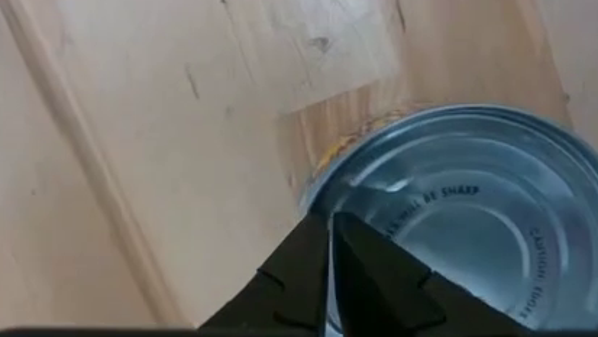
Prompt: Of the spot at column 371, row 185 and the spot at column 430, row 316, which one is farther from the camera?
Response: spot at column 371, row 185

Prompt: What's the depth to the spot at column 255, row 168, in cm? Number only.
Response: 14.2

Prompt: I need to know if the spot at column 148, row 191 is closer than 35 centimeters to the camera.
Response: yep

Prompt: Find out if the tuna can at pixel column 487, row 230 is farther than 8.2 centimeters from the camera
Response: yep

Prompt: how about the spot at column 162, row 180, is it farther than 7 centimeters from the camera
Response: yep

Prompt: From the camera, how far is the spot at column 190, row 130, in cm? Number only.
Response: 13.9

